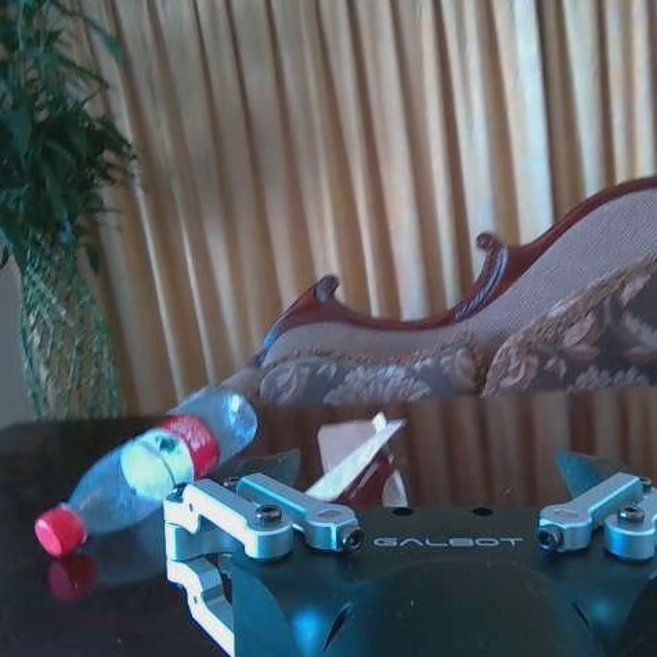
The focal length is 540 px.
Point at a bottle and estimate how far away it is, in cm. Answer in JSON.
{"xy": [213, 422], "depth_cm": 51.2}
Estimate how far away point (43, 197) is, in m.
1.830
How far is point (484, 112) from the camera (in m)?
2.166
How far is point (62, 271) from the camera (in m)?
1.951
